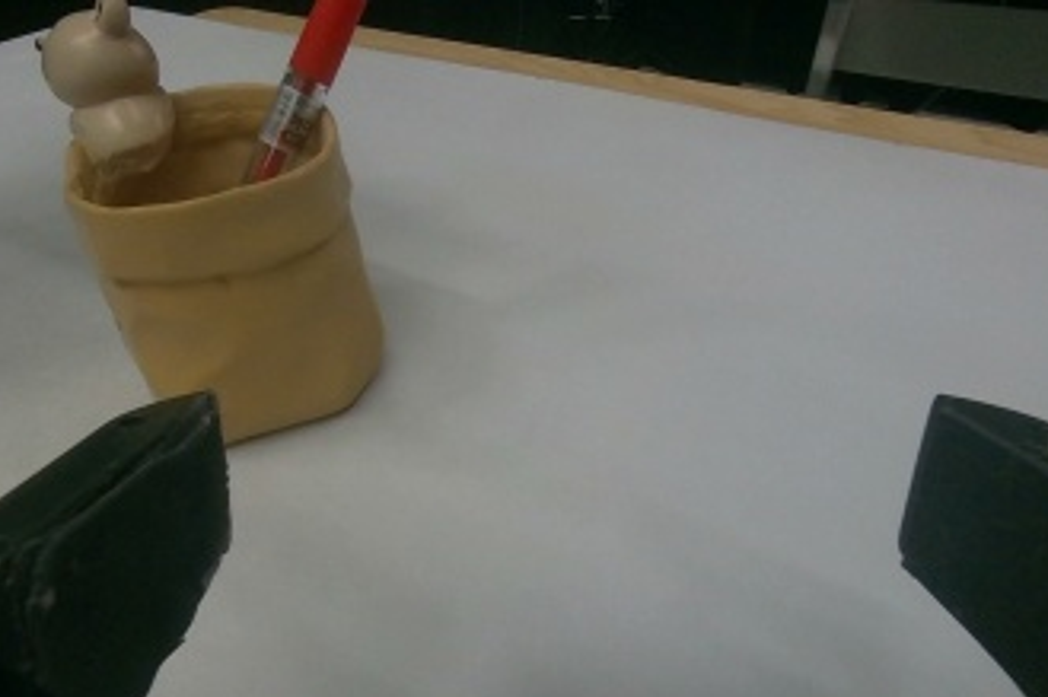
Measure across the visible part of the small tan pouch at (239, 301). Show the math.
True span ≈ 9.8 cm
Opposite edges: (181, 92), (274, 426)
Apparent span = sqrt((274 - 181)^2 + (426 - 92)^2) = 347 px
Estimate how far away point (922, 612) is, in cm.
15.5
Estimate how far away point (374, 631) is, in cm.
15.6
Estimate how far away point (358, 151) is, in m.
0.349
